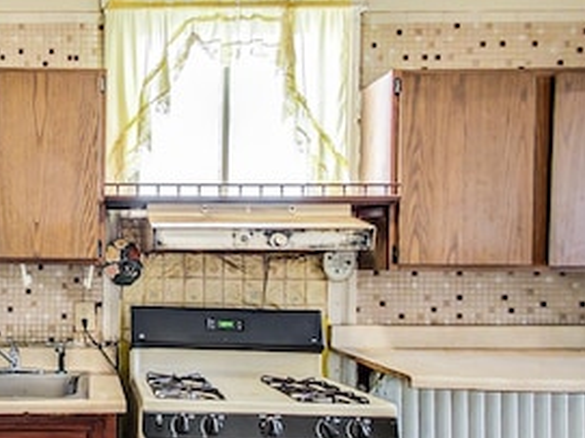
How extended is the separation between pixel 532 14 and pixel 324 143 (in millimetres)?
1057

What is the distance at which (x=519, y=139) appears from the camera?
268cm

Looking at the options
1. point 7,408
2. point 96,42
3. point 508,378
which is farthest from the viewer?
point 96,42

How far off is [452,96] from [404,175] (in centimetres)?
35

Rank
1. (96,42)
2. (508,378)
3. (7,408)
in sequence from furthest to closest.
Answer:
(96,42)
(508,378)
(7,408)

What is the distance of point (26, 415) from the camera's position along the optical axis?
1871 mm

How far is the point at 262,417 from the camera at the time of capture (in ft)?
6.31

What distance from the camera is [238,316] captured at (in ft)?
8.41

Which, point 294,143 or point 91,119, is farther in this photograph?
point 294,143

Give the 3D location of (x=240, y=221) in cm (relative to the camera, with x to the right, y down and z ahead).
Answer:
(-21, 1, 237)

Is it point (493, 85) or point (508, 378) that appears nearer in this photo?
point (508, 378)

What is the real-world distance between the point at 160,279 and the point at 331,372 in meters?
0.83

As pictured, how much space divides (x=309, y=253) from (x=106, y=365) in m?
0.99

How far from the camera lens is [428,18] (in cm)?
300

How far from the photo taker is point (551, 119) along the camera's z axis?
270cm

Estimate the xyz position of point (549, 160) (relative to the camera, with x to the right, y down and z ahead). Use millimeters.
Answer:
(925, -200, 2695)

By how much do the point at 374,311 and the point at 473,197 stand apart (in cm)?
61

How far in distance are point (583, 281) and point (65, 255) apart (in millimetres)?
2195

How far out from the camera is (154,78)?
8.76ft

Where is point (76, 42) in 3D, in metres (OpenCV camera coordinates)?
(-0.93, -0.76, 2.66)

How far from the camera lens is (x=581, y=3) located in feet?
10.3

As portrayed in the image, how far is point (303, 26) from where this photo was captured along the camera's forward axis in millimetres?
2832

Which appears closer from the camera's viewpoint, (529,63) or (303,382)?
(303,382)
